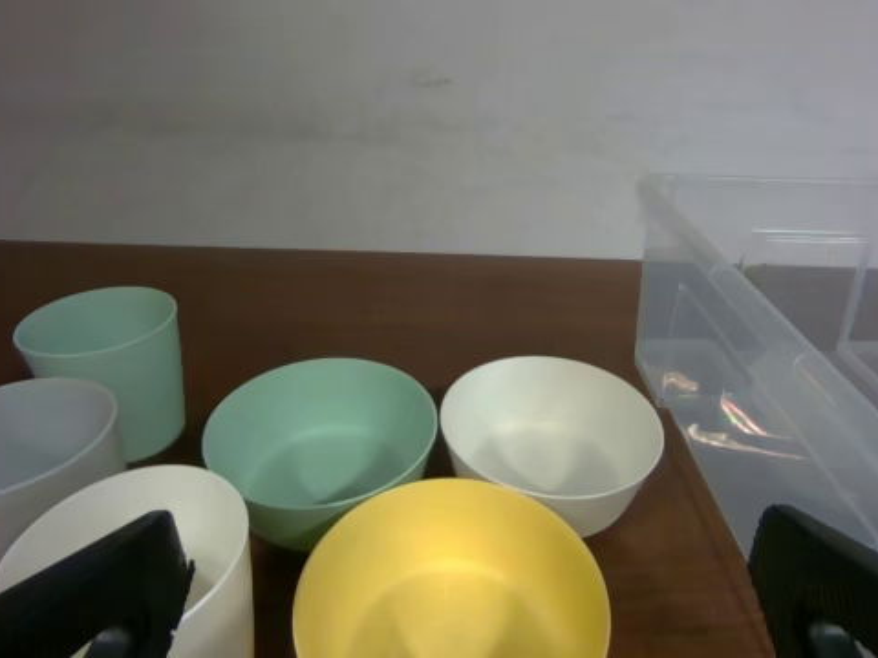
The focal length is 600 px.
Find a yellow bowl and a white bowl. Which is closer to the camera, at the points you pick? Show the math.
Yellow bowl: pixel (450, 574), depth ≈ 28.3 cm
White bowl: pixel (553, 432), depth ≈ 37.8 cm
Compare the depths: 28.3 < 37.8
Closer to the camera: yellow bowl
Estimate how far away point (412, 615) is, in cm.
26.8
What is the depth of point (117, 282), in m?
0.546
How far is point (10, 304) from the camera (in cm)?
50.0
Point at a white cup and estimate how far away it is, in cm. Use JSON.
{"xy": [17, 446], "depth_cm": 27.5}
